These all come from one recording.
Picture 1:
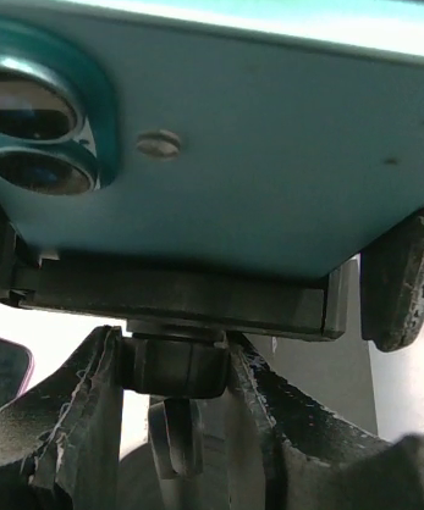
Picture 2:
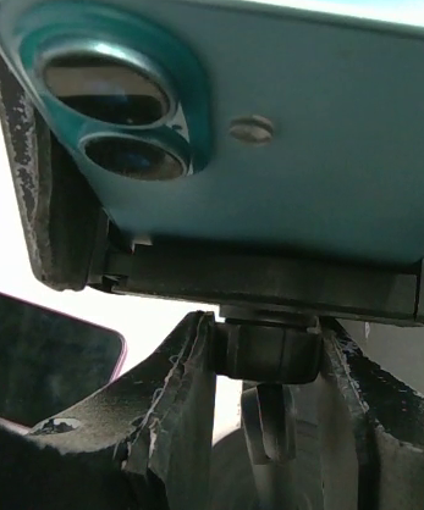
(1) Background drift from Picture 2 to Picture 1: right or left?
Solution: Left.
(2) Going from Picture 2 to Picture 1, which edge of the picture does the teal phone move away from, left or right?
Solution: Right.
